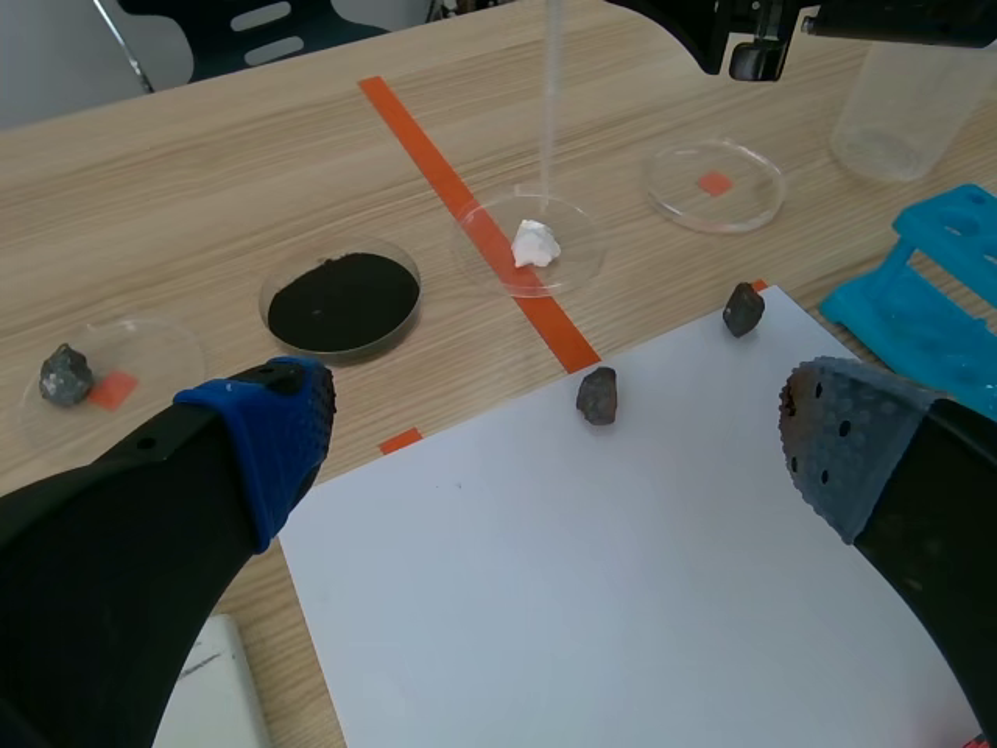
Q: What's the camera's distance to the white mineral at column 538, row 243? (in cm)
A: 35.6cm
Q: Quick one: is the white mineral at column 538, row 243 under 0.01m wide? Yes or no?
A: No
